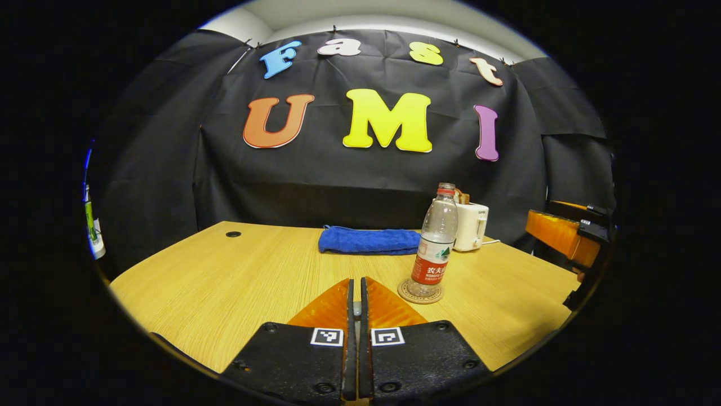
Q: Looking at this photo, what's the depth of the white toaster near (471, 226)? In inches, please. Digits only.
A: 17.4
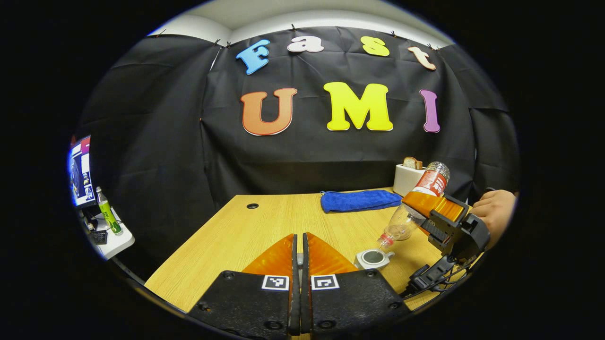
Q: Looking at this photo, what's the depth of the toaster near (408, 178)? In inches, please. Digits only.
A: 21.6
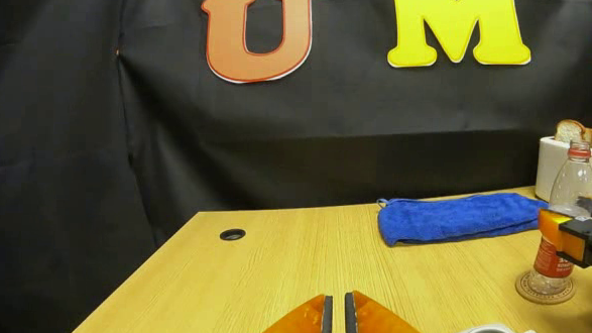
Q: Looking at this photo, what's the depth of the folded blue towel near (455, 217)? In inches, please. Digits only.
A: 20.9
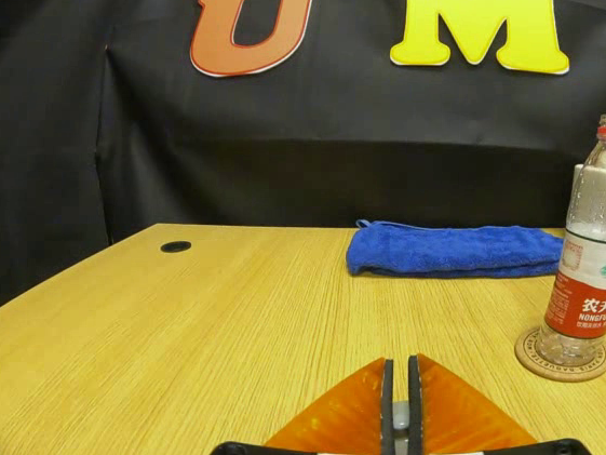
Q: Looking at this photo, what's the depth of the spot at pixel (513, 239)? In inches, please. Digits only.
A: 17.3
